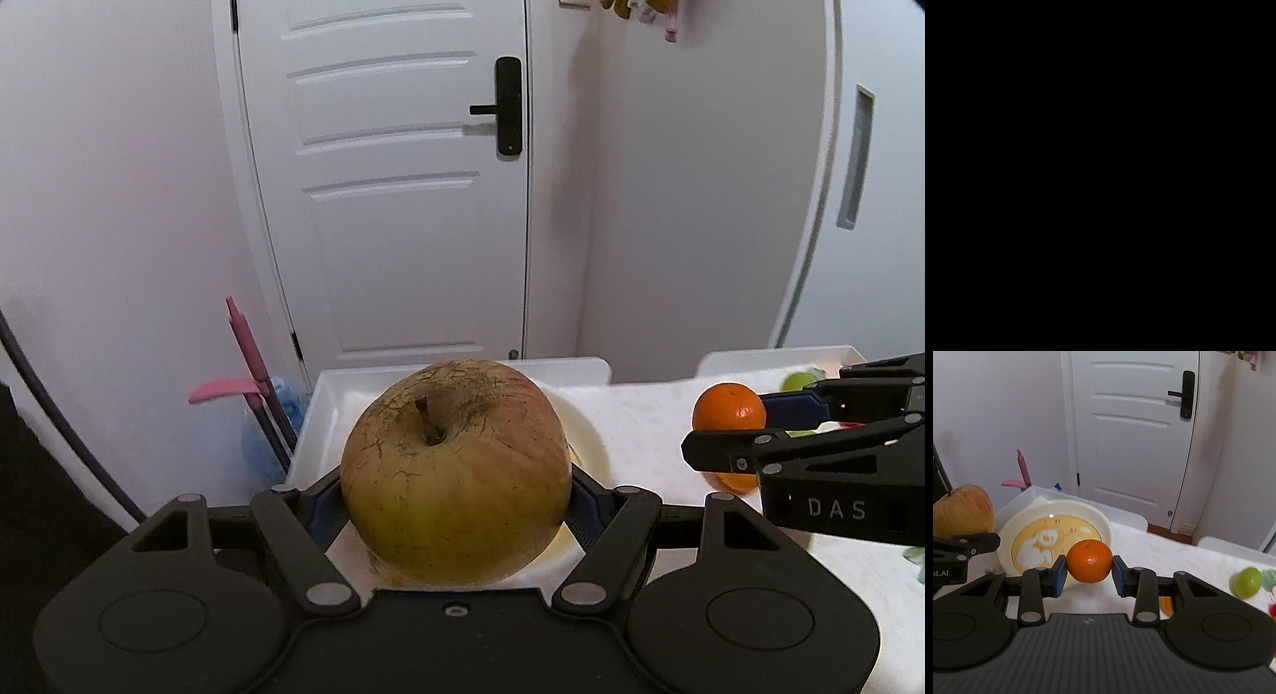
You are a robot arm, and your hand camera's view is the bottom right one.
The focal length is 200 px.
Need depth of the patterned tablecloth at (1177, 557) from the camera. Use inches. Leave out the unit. 12.4
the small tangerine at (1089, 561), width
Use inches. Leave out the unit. 1.2
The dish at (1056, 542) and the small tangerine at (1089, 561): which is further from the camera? dish
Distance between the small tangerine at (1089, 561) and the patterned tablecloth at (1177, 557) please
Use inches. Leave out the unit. 9.8
